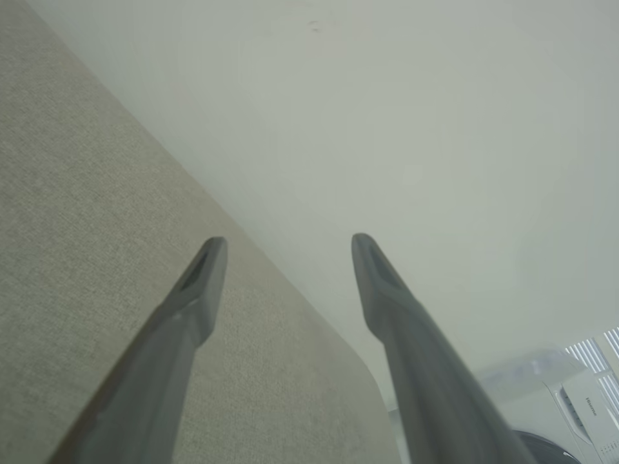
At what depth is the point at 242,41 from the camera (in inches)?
19.17

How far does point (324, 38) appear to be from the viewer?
501 millimetres

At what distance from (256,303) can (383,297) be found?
32.6 centimetres

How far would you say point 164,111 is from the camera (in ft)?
1.737

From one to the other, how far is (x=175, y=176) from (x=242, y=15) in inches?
11.30

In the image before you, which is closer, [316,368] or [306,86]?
[316,368]

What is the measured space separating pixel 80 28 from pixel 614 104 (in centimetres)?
100.1

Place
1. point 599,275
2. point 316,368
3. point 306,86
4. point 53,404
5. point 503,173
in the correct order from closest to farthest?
point 53,404 → point 316,368 → point 306,86 → point 503,173 → point 599,275

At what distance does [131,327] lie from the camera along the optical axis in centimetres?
21.6

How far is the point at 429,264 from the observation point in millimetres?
812

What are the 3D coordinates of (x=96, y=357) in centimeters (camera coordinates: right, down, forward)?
(-12.9, 7.6, 18.6)

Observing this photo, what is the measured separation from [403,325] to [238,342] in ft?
0.898

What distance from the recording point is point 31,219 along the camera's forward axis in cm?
18.9

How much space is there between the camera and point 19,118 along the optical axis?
21.4 centimetres

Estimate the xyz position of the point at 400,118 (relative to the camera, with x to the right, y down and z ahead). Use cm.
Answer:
(17.1, -21.5, 59.3)

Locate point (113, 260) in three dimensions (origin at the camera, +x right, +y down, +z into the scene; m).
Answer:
(-0.145, 0.021, 0.230)

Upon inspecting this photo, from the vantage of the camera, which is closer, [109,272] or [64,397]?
[64,397]

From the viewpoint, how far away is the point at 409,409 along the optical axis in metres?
0.064

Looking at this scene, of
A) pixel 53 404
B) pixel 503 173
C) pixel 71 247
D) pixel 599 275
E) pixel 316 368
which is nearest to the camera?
pixel 53 404

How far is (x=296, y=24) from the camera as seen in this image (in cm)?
48.4

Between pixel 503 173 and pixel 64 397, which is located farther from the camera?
pixel 503 173

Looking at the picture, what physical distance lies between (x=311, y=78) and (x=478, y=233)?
1.786 feet

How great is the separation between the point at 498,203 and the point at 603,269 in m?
0.483
